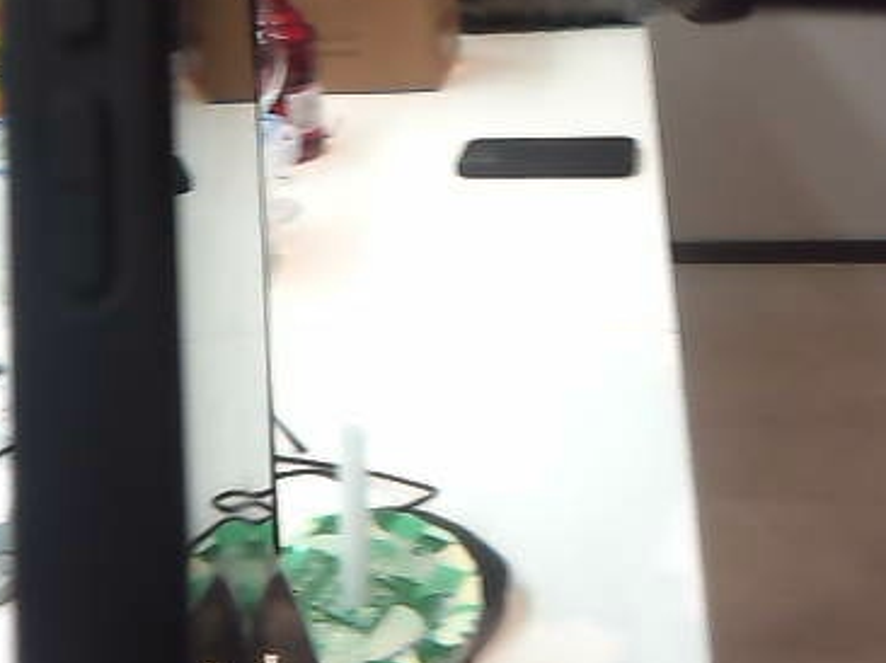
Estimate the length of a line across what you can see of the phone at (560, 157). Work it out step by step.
Physical size ≈ 16.0 cm
Opposite edges: (461, 157), (635, 157)
Size in pixels = 635 - 461 = 174 px
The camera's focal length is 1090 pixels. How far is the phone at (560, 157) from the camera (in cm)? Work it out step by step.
Distance from the camera = focal length × physical size / size in pixels = 1090 × 16.0 / 174 = 100.2 cm
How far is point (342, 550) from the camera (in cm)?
39.8
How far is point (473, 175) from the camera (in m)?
1.034
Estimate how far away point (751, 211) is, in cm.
238.4
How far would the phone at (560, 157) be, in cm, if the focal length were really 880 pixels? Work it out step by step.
Distance from the camera = focal length × physical size / size in pixels = 880 × 16.0 / 174 = 80.9 cm
